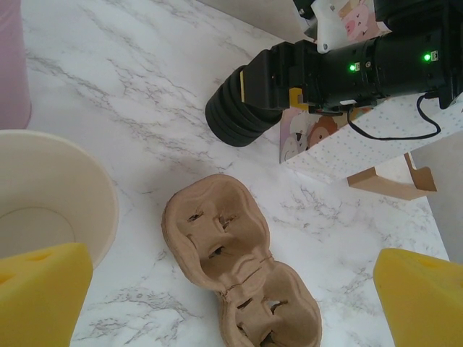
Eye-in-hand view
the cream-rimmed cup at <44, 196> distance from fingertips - 7.1 inches
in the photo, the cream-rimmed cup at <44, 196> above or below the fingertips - above
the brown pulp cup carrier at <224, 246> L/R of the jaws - left
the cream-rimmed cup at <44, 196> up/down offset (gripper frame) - down by 1.8 inches
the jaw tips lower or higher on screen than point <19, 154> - lower
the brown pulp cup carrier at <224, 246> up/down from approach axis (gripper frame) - down by 6.4 inches
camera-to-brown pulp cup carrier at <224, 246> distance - 12.8 inches
